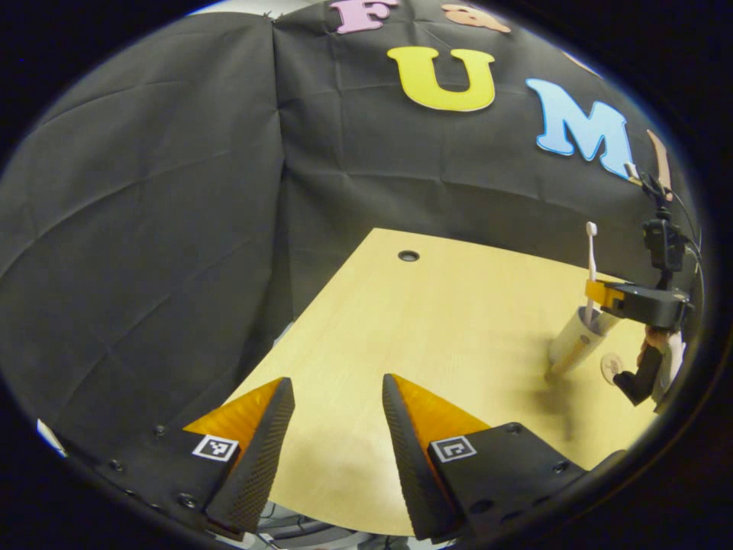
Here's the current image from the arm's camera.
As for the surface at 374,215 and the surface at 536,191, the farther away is the surface at 374,215.
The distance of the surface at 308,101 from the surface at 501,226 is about 85.2 cm.
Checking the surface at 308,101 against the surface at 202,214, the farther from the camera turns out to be the surface at 308,101.
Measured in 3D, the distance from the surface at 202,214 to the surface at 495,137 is 92.5 cm.
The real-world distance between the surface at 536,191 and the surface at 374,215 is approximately 58.0 cm.
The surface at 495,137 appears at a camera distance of 56.3 cm.
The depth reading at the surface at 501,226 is 69.3 cm.
